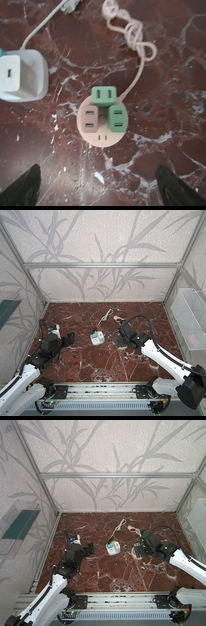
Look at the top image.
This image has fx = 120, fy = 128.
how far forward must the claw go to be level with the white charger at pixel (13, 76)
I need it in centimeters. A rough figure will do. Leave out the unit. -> 12
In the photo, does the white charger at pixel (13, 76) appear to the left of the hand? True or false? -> true
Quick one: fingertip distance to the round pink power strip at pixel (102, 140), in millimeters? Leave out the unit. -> 129
